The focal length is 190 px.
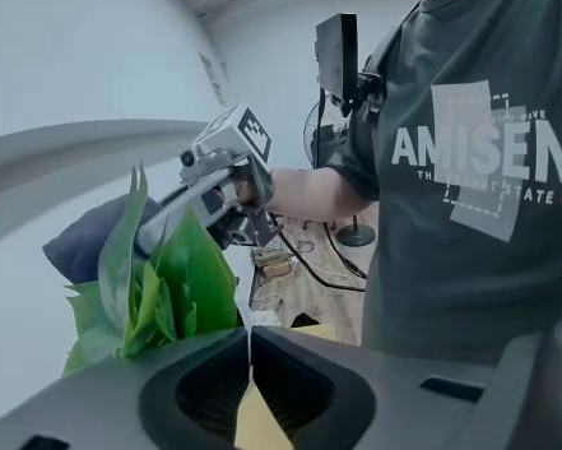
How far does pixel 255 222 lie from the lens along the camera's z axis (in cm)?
23.0

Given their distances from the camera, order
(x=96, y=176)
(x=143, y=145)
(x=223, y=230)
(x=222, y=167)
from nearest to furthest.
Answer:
(x=222, y=167), (x=223, y=230), (x=96, y=176), (x=143, y=145)

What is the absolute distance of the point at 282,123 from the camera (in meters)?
2.48

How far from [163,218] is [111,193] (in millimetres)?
649

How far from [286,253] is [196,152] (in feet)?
5.85

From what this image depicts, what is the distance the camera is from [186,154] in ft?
0.65

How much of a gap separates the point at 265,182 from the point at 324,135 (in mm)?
2509

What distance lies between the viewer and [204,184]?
0.16 metres

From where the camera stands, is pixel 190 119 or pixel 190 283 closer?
pixel 190 283

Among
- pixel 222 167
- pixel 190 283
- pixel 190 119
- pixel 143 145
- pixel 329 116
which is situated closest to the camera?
pixel 190 283

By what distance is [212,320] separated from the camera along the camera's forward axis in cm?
9.6

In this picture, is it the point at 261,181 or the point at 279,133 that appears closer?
the point at 261,181

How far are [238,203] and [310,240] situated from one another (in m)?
2.21

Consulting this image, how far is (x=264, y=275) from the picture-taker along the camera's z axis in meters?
1.99

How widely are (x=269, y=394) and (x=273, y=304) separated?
1695mm

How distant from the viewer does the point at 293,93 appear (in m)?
2.33

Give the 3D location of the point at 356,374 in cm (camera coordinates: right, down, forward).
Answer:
(2.9, 5.2, 5.7)

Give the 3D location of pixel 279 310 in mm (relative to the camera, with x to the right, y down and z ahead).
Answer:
(4, 741, 1586)

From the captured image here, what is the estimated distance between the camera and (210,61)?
1.73 metres

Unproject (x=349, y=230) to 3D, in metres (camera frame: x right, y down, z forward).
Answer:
(0.836, 0.057, 2.324)

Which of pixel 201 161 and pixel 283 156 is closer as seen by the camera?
pixel 201 161

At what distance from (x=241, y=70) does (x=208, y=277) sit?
3.05 m

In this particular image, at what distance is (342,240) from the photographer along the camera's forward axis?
220.2 centimetres
